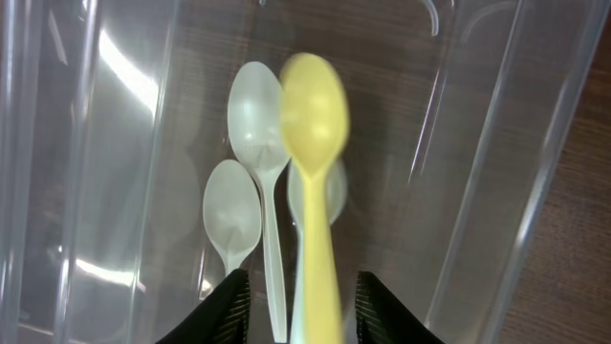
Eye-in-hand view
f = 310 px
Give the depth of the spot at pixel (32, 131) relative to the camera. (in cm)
About 20.5 cm.

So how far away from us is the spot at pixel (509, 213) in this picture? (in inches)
It's about 6.9 in away.

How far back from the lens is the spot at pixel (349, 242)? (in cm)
18.9 cm, roughly.

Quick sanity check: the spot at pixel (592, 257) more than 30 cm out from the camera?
No

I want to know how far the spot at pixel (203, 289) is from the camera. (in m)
0.205 m or so.

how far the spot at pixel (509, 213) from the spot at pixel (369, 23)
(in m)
Looks like 0.134 m.

